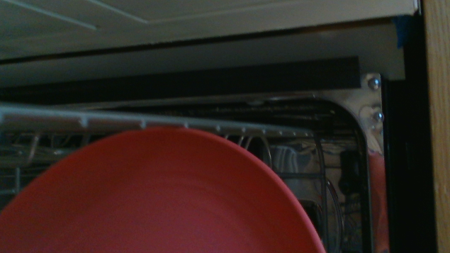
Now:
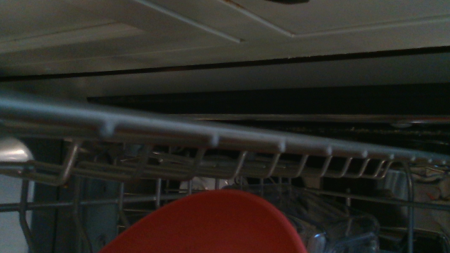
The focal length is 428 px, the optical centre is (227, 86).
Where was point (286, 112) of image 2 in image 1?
[156, 96]
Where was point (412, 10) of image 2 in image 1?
out of view
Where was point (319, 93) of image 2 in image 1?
[185, 77]
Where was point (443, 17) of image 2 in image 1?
[267, 4]
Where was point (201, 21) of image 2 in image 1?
[48, 8]
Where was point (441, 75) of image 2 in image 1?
[284, 56]
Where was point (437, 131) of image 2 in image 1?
[285, 106]
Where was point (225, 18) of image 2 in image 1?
[72, 5]
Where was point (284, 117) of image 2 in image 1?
[155, 101]
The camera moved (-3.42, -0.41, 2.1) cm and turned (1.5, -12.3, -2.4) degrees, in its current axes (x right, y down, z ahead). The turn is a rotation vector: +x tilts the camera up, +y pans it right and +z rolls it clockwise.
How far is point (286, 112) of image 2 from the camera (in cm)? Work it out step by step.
Match in image 1: (156, 96)
Lens distortion: small
Corrected for the turn = (156, 96) rotated by (-1.5, 12.3, 2.4) degrees = (248, 106)
Parallax in x = 248 - 286 = -38 px
Pixels from centre = 248 - 227 = 21 px
Depth = (focal length × move right - pixels from centre × move ahead) / parallax = (428 × (-3.42) - 21 × 2.1) / (-38) = (-1463.76 - 44.1) / (-38) = -1507.86 / (-38) = 39.7 cm
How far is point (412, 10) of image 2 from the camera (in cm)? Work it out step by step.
Match in image 1: out of view, so can't triangulate
Depth by eye ≈ 23.1 cm
